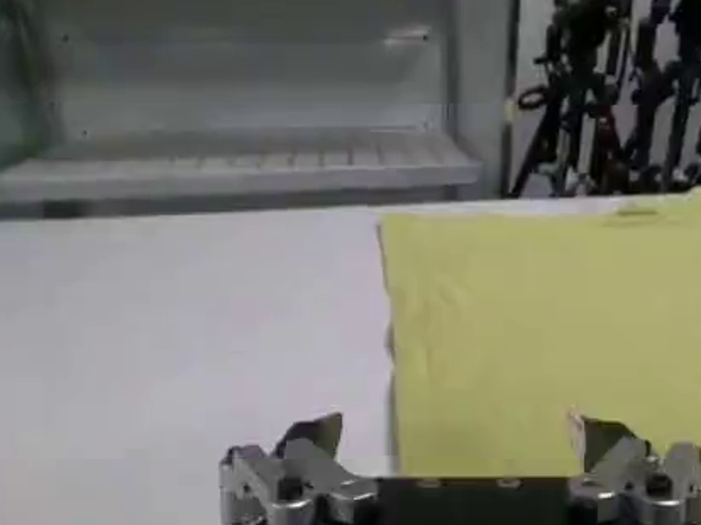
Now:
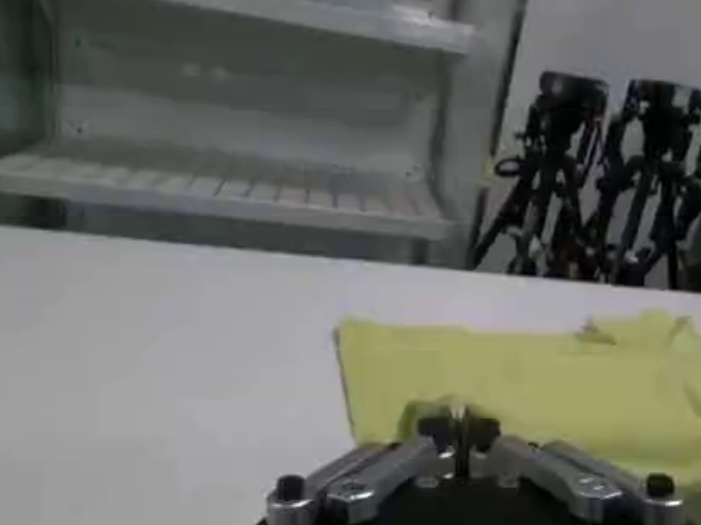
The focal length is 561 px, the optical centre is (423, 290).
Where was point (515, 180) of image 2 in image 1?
[541, 112]
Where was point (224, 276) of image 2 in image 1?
[232, 242]
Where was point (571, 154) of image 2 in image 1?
[599, 71]
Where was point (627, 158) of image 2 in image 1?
[662, 65]
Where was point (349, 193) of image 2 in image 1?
[365, 148]
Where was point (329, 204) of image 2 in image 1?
[345, 162]
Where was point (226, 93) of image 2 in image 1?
[223, 68]
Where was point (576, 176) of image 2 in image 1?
[608, 93]
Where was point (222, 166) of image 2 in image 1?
[231, 144]
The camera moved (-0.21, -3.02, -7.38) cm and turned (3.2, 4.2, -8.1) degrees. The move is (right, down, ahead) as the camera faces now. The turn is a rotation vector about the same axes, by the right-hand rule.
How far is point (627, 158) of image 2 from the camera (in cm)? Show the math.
Match in image 1: (662, 65)
Lens distortion: small
Corrected for the turn = (662, 65) rotated by (-3.2, -4.2, 8.1) degrees = (636, 138)
Shift in y = 138 - 158 = -20 px
Pixels from centre = 138 - 290 = -152 px
Depth = (focal length · move down - pixels from centre · move ahead) / shift = (561 · (-3.02) - (-152) · (-7.38)) / (-20) = (-1694.22 - 1121.76) / (-20) = -2815.98 / (-20) = 140.8 cm
